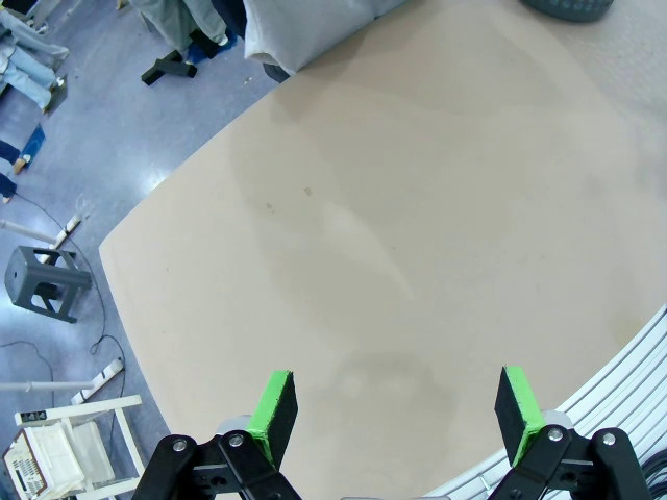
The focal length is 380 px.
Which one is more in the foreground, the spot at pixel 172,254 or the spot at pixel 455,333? spot at pixel 455,333
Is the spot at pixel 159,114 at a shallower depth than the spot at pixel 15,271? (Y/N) N
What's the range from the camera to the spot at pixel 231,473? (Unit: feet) 0.3
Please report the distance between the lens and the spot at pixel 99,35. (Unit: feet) 7.4
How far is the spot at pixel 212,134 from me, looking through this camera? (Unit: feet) 5.4
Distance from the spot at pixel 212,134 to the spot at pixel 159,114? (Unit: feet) 1.4
